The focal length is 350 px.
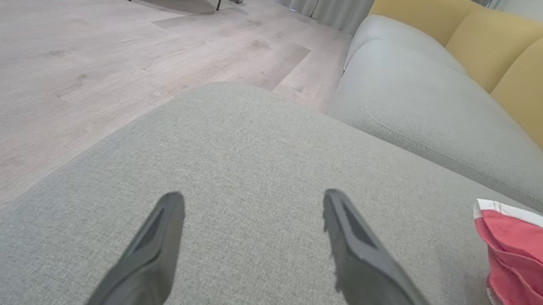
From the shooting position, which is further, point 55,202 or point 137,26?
point 137,26

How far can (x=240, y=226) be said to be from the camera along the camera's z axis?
275 millimetres

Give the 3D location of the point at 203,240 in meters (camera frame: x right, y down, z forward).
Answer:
(-0.050, 0.064, 0.252)

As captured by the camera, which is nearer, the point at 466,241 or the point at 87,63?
the point at 466,241

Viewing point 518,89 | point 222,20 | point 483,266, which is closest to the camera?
point 483,266

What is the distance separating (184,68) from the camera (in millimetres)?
1472

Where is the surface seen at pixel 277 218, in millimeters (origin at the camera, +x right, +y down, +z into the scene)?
(5, 55, 295)

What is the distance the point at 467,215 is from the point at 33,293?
423 millimetres

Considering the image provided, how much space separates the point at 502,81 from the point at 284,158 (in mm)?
1563

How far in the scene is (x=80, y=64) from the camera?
117.5 centimetres

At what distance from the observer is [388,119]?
0.74 m

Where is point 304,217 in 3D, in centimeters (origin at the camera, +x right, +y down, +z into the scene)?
(2.8, 5.7, 30.6)

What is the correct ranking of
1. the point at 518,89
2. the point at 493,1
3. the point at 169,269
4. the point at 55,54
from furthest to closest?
1. the point at 493,1
2. the point at 518,89
3. the point at 55,54
4. the point at 169,269

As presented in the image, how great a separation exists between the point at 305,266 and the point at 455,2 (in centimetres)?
294.0

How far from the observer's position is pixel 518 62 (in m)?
1.52

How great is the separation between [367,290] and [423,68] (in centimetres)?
129.4

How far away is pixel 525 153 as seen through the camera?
0.82m

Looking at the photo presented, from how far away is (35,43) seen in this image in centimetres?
117.0

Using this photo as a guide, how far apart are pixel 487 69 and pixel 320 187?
1.77 meters

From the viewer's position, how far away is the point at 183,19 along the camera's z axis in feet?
6.70

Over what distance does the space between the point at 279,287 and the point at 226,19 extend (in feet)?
7.93

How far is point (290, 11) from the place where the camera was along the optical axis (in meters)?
3.53

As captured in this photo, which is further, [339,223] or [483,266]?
[483,266]
